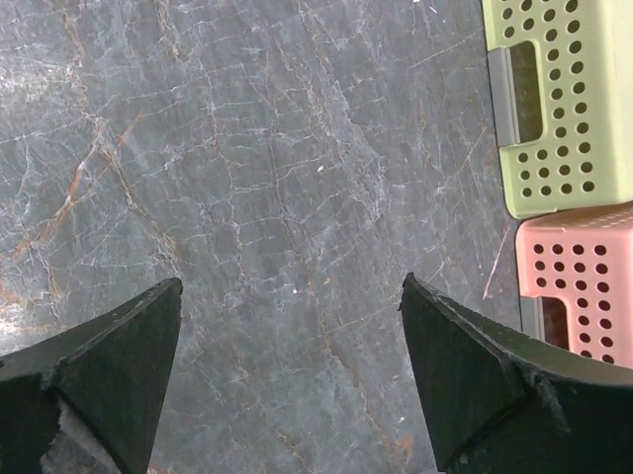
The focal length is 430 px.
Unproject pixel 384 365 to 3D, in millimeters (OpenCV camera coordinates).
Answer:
(47, 91, 303)

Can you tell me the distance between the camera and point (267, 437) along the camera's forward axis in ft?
0.836

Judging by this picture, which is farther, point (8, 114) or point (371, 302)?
point (371, 302)

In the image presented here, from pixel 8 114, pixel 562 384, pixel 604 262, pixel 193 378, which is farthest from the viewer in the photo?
pixel 604 262

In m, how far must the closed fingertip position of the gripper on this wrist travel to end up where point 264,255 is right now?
0.107

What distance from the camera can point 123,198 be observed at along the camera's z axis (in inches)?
8.34

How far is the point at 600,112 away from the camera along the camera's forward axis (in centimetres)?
31.3

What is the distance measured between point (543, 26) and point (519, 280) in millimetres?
206

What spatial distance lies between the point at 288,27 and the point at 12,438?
0.260m

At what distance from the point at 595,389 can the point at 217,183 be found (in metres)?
0.211

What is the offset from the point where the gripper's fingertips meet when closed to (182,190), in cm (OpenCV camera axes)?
(-6.4, -4.3, 7.9)

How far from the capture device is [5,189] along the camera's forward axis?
0.607 ft

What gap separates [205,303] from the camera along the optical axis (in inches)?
9.24

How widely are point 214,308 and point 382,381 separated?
0.137 metres

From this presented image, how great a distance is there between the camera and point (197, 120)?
23.2 centimetres

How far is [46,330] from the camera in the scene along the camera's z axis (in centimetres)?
19.4

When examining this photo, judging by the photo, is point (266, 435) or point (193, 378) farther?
point (266, 435)

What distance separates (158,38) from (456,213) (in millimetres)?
244

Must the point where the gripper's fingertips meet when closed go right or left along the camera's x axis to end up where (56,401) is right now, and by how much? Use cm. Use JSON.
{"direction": "left", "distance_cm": 3.5}

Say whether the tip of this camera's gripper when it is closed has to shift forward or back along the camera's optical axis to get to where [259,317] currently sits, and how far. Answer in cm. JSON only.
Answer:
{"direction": "forward", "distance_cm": 10.3}

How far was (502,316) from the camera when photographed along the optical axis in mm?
374

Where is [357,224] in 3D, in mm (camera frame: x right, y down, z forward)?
(27, -8, 291)

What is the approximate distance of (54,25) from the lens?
0.196 meters

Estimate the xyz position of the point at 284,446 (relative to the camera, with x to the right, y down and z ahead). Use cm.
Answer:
(-2.0, 12.9, 26.1)

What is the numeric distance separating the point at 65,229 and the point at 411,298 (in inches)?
6.44

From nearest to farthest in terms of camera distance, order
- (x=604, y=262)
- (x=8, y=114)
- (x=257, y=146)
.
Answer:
(x=8, y=114) → (x=257, y=146) → (x=604, y=262)

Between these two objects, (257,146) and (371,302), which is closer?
(257,146)
